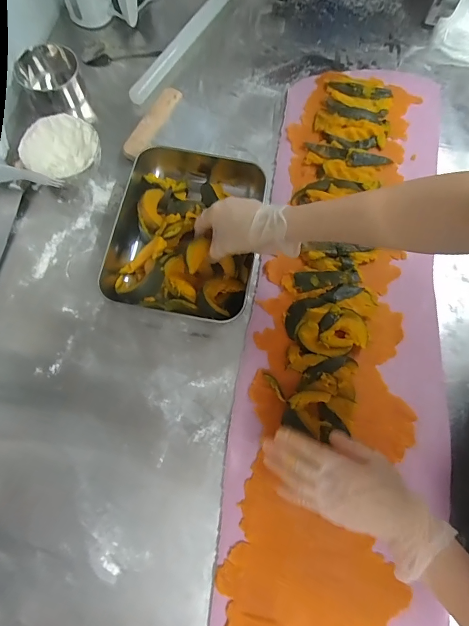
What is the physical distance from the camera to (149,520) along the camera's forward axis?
1.444ft

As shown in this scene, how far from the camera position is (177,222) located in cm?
52.5

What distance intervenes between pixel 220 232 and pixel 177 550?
38.5 cm

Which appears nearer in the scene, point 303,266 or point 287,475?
point 287,475

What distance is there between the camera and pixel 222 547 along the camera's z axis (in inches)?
17.01

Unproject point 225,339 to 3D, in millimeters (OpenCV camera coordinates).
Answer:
(-13, 37, 510)

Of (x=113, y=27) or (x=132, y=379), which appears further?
(x=113, y=27)

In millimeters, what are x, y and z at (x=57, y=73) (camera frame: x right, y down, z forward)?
(-303, -410, 631)

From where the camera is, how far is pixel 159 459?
460 mm

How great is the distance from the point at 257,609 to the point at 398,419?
27.8cm

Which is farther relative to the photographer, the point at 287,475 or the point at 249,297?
the point at 249,297

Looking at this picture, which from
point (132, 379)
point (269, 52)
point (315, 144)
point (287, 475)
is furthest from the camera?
point (269, 52)

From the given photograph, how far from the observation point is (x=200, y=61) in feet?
2.14

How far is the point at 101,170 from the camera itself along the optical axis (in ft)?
1.91

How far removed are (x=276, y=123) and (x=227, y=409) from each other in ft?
1.57

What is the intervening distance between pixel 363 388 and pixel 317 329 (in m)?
0.10

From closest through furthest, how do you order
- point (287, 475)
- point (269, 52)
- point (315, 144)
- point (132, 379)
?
point (287, 475) → point (132, 379) → point (315, 144) → point (269, 52)

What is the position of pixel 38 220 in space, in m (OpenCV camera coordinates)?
(-0.301, -0.141, 0.564)

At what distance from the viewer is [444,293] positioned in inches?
21.56

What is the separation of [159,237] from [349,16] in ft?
1.98

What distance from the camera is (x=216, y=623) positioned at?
408 millimetres

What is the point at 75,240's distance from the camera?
0.54m

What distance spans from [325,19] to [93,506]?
0.91 m
